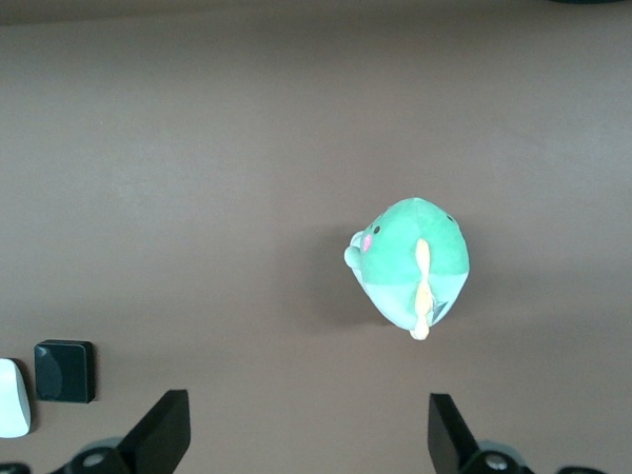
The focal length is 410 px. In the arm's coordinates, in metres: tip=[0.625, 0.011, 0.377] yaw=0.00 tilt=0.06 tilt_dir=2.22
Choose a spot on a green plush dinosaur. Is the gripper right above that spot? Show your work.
Green plush dinosaur: pixel (408, 260)
Where the gripper would land: (339, 279)
Error right in the image ~ 0.067 m
Error up in the image ~ 0.039 m
Image right, in the arm's axes = (cos(yaw), sin(yaw)) = (cos(0.00), sin(0.00)) = (1.000, 0.000)
Image up, in the arm's axes = (-sin(yaw), cos(yaw)) = (0.000, 1.000)
Move = error right * image right + error up * image up = 0.067 * (1.000, 0.000) + 0.039 * (0.000, 1.000) = (0.067, 0.039) m
Goal = tip + move = (0.625, 0.011) + (0.067, 0.039) = (0.692, 0.050) m
Length of the move = sqrt(0.067**2 + 0.039**2) = 0.078 m
Lined up (within 0.02 m)? 0.078 >= 0.02, so no
